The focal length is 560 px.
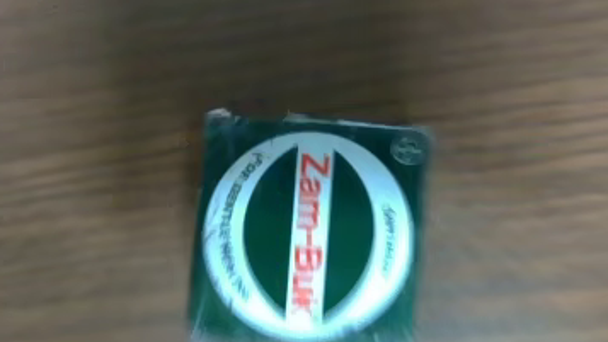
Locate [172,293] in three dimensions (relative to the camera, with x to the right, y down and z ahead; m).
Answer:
(-0.041, 0.039, 0.176)

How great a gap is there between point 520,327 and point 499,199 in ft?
0.136

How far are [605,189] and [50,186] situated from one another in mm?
176

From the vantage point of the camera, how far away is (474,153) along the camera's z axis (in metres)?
0.172

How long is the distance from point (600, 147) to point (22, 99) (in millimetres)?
183

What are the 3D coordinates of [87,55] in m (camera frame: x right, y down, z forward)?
(-0.068, -0.036, 0.178)

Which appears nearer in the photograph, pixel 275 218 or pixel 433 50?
pixel 275 218

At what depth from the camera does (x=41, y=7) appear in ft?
0.588

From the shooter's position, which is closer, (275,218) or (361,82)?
(275,218)

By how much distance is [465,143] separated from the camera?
0.566 feet

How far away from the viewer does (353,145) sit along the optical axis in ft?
0.488

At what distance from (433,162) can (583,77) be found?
0.180 feet

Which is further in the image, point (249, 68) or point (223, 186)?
point (249, 68)

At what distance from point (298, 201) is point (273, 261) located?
1.7 centimetres

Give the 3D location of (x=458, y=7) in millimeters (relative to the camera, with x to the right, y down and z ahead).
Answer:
(49, -52, 173)

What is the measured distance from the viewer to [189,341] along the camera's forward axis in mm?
176

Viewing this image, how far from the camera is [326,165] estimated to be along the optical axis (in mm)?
148

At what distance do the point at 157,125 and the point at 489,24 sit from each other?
0.359 feet

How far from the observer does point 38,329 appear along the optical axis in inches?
7.00

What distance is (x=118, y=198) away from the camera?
0.177 metres

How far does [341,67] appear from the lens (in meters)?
0.175
